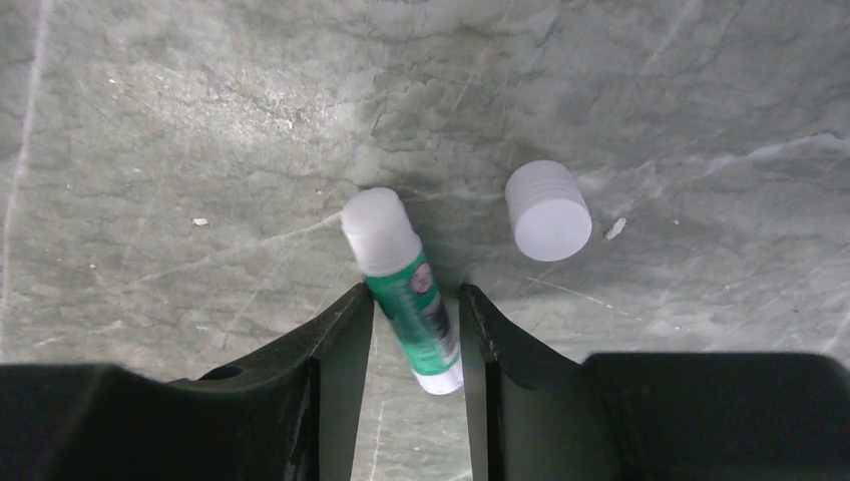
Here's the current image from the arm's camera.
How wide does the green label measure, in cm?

About 1.8 cm

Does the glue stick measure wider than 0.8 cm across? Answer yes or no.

Yes

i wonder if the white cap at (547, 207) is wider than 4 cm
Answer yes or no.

No

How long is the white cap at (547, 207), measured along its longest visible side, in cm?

About 2.8 cm

